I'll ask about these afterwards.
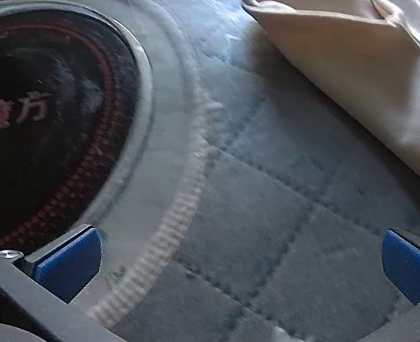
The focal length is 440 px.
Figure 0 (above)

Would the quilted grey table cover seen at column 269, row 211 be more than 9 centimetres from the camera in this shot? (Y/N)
Y
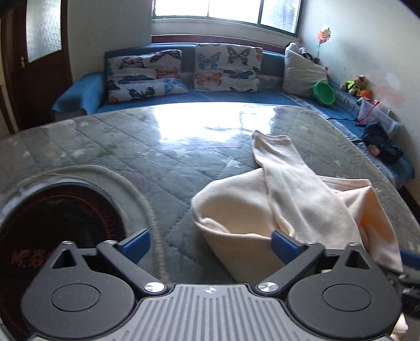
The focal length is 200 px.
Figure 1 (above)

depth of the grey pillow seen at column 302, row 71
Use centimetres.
The camera is 157.8 centimetres from the grey pillow seen at column 302, row 71.
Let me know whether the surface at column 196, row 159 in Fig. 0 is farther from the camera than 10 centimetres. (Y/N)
Y
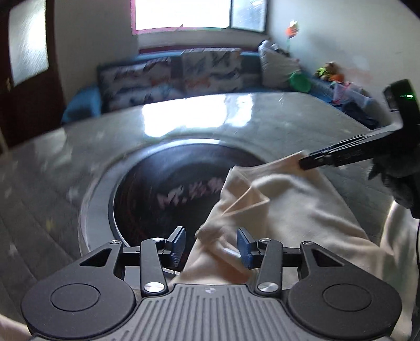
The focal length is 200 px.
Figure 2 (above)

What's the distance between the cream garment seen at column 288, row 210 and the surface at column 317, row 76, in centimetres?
approx 246.9 centimetres
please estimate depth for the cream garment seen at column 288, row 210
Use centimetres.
Around 23.4 centimetres.
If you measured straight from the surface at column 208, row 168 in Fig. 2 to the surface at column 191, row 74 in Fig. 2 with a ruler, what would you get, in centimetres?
approx 160.5 centimetres
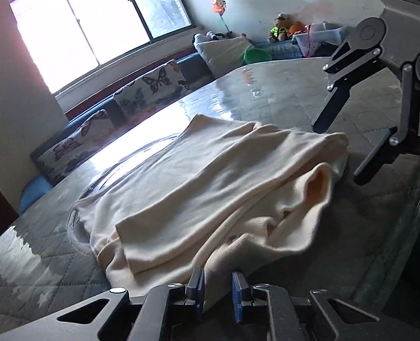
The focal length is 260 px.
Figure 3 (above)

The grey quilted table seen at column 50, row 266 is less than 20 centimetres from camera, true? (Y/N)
N
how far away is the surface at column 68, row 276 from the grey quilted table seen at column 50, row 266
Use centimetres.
My estimate is 6.4 centimetres.
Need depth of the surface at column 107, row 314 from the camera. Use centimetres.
About 7.1 centimetres.
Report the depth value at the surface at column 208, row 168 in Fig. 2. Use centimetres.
It's roughly 29.2 centimetres from the lens.
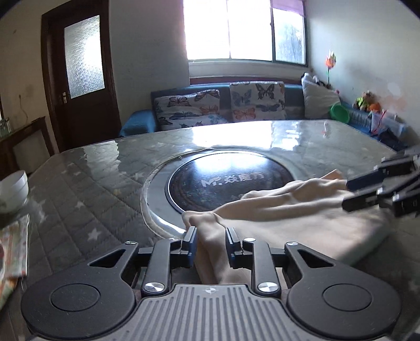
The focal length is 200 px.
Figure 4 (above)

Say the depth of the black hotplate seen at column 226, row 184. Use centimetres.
It's roughly 33.7 centimetres from the lens.
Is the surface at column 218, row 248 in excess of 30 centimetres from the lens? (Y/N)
N
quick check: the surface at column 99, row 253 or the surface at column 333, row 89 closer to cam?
The closer one is the surface at column 99, row 253.
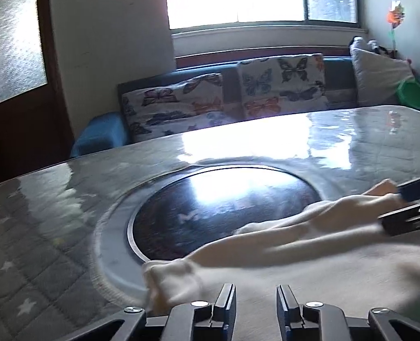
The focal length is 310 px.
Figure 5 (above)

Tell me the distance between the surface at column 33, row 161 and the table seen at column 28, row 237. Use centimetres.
205.6 centimetres or so.
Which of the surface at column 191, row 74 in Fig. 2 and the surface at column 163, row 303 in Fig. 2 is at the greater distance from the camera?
The surface at column 191, row 74 in Fig. 2 is the farther one.
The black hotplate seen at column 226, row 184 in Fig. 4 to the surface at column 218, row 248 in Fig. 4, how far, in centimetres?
I'd say 16.7 centimetres.
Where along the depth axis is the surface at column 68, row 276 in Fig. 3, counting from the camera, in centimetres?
I'd say 26.0 centimetres.
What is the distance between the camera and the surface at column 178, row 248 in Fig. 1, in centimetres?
Around 18.8 centimetres.
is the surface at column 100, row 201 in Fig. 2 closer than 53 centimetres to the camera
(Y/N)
Y
